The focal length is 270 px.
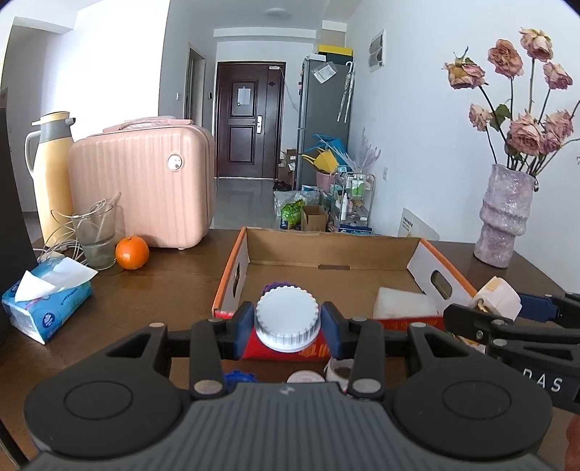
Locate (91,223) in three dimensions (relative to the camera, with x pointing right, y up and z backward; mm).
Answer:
(-367, 33, -407)

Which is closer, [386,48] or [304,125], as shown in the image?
[386,48]

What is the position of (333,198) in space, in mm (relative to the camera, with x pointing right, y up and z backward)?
(394, 380, -2363)

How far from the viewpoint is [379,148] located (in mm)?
1957

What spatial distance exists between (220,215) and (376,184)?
1.776m

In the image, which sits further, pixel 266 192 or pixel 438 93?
pixel 266 192

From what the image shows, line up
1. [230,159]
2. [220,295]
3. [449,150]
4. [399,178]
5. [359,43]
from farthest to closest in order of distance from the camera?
[230,159]
[359,43]
[399,178]
[449,150]
[220,295]

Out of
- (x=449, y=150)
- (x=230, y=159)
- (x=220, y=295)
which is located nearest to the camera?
(x=220, y=295)

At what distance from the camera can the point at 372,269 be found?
495 mm

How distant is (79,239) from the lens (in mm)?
392

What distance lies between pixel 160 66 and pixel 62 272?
104.72 inches

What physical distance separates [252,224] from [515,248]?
8.099 ft

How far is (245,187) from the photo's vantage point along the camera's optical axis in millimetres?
4264

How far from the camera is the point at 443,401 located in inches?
1.90

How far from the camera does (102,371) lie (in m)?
0.055

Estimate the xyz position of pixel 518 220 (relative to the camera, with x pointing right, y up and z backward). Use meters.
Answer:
(0.535, 0.050, -0.462)

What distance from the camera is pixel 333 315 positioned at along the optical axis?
0.118 metres

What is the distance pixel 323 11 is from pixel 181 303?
3762 millimetres

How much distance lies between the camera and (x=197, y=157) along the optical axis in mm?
437

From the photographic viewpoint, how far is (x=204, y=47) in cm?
316.8

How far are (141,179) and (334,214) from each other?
1963mm

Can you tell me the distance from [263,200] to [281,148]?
145.4 centimetres

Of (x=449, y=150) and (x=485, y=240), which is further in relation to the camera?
(x=449, y=150)
